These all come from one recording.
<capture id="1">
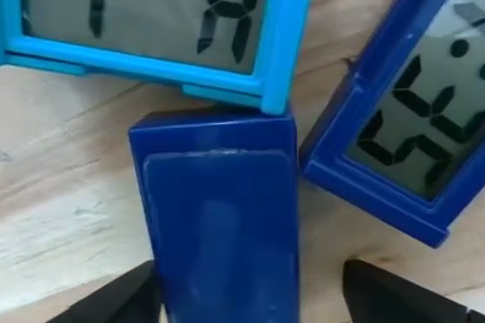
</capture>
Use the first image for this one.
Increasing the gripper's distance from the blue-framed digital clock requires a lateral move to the left.
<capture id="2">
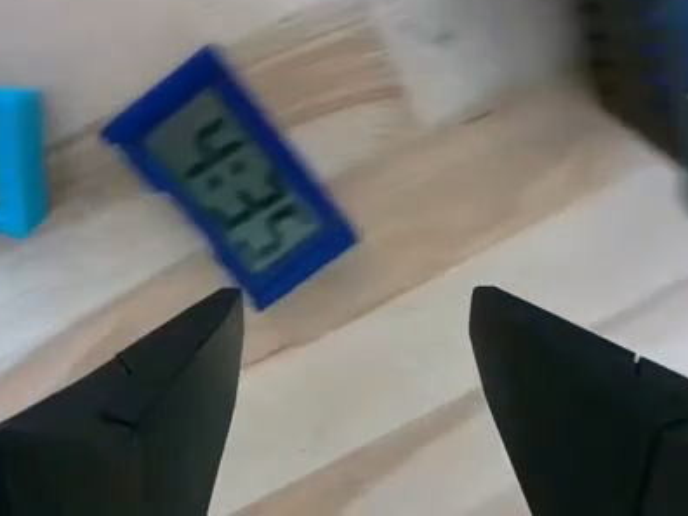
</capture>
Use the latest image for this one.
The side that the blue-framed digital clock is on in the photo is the left.
